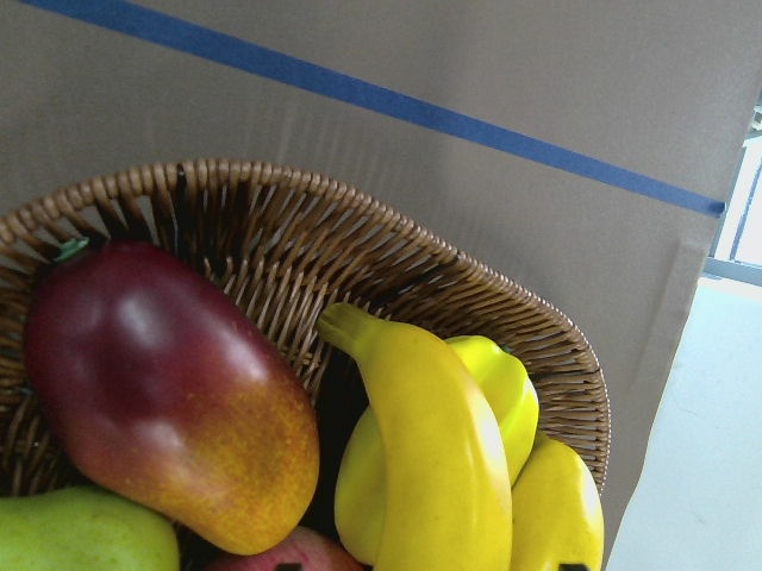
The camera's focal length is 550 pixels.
estimated width of the mango (centimetres):
6.3
the mango end-to-end length (centimetres):
11.0
